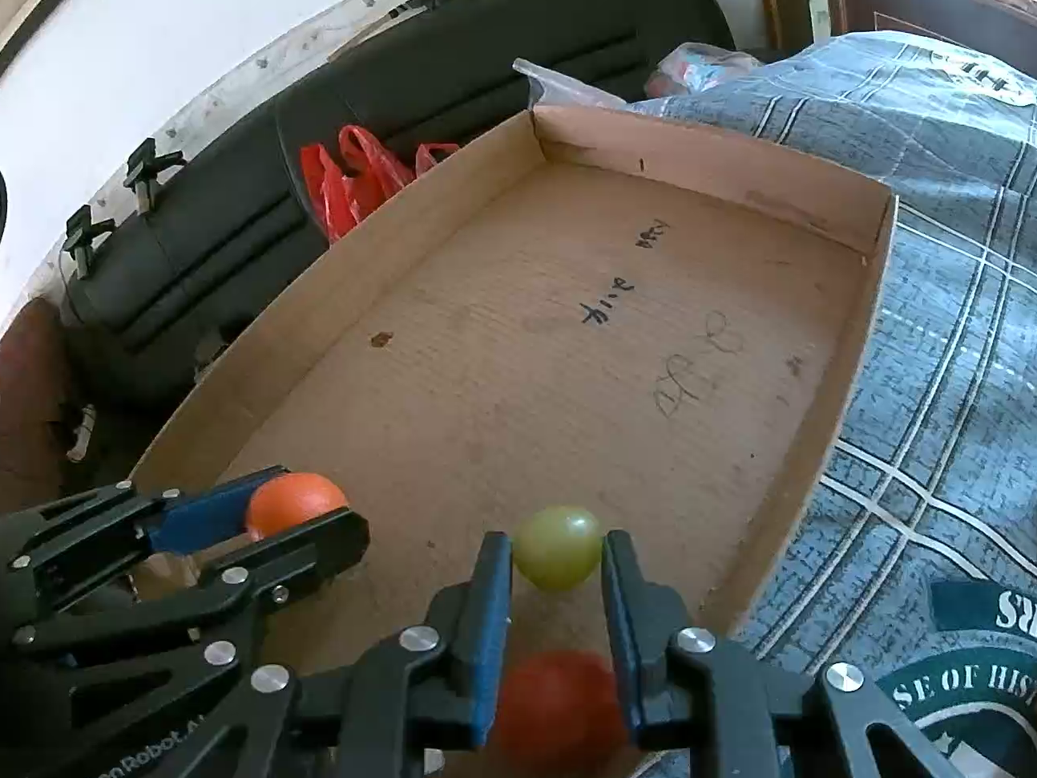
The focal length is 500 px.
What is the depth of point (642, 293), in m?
0.192
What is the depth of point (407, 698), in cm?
6.5
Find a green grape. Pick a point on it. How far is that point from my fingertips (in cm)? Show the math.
Where the fingertips would meet: pixel (555, 560), depth ≈ 12.9 cm
Green grape: pixel (559, 557), depth ≈ 11.6 cm
Forward = object depth − fingertip depth = 11.6 − 12.9 = -1.3 cm
Right of the fingertips ≈ 0.1 cm
Down from the fingertips ≈ -0.4 cm
Distance = √(forward² + right² + down²) = √((-1.3)² + 0.1² + (-0.4)²) = 1.4 cm
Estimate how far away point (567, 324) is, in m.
0.191
